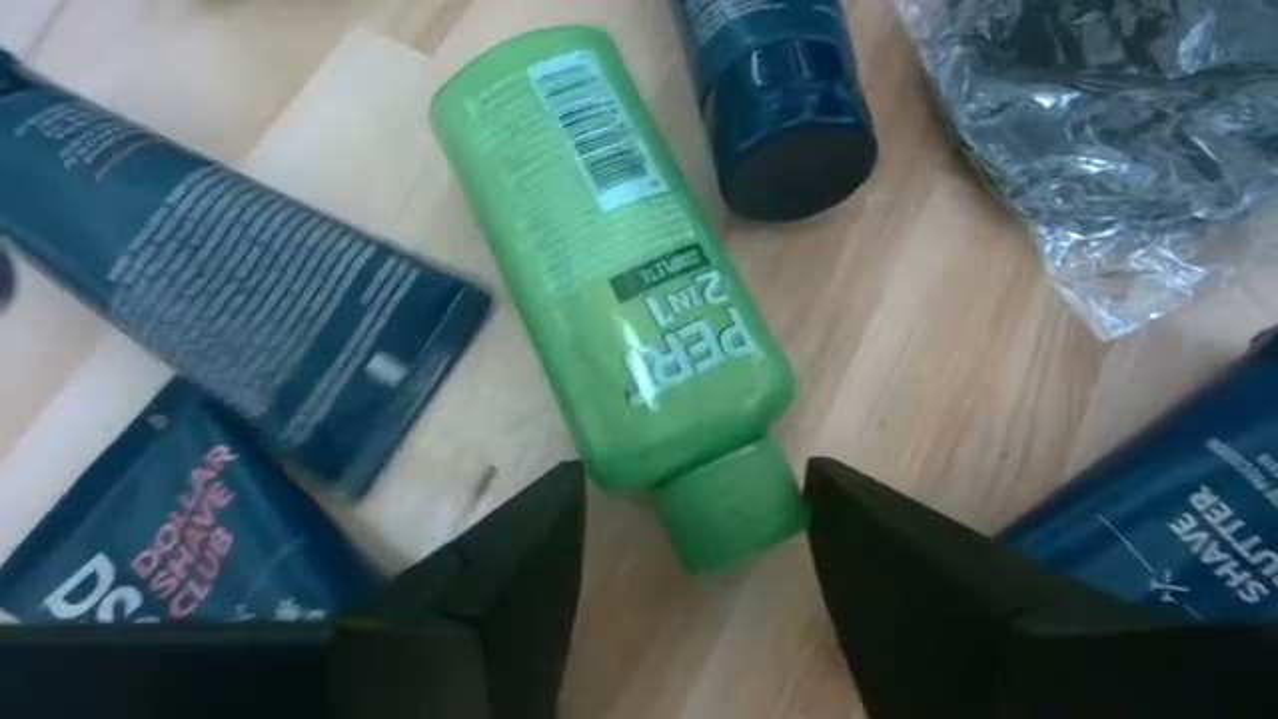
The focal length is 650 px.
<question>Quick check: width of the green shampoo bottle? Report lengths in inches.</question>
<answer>1.3 inches</answer>
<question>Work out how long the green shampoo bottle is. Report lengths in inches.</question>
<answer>3.7 inches</answer>
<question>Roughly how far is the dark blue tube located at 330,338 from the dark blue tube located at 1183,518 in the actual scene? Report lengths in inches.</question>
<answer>5.7 inches</answer>
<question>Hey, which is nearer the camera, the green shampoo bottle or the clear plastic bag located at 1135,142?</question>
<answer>The green shampoo bottle</answer>
